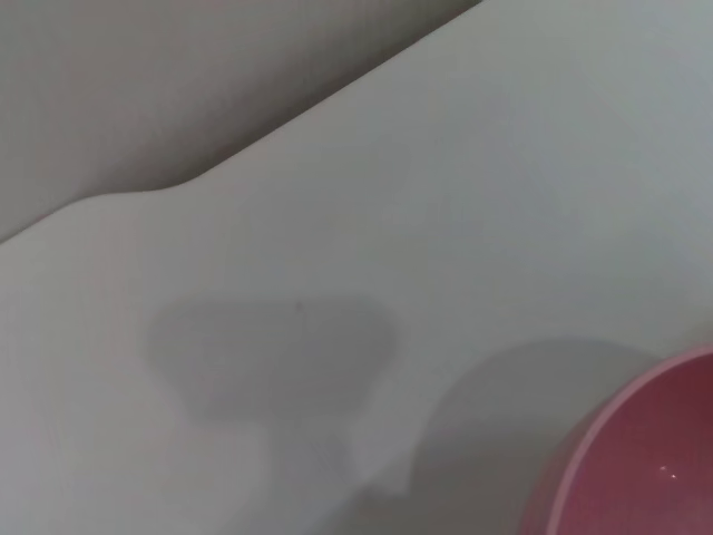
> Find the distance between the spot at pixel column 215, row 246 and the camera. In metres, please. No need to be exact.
0.31m.
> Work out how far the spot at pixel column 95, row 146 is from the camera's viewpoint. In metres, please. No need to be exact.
0.31m.
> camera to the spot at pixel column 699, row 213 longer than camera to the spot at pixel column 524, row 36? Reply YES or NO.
NO.
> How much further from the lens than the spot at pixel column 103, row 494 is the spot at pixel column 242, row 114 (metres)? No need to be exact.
0.09m.
